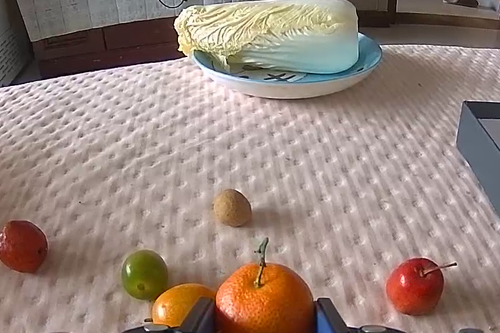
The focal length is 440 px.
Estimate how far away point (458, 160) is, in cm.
33.7
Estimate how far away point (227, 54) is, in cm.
43.9
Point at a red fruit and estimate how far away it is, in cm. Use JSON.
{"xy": [21, 246], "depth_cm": 24.0}
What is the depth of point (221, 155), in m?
0.349
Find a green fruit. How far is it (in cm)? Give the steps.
Pixel: (142, 271)
Endpoints: (143, 249), (145, 299)
Span in the image = √((145 - 143)² + (299 - 249)²) = 50 px
True span ≈ 2.7 cm
Depth = focal length × true span / span in the image = 440 × 2.7 / 50 = 23.8 cm
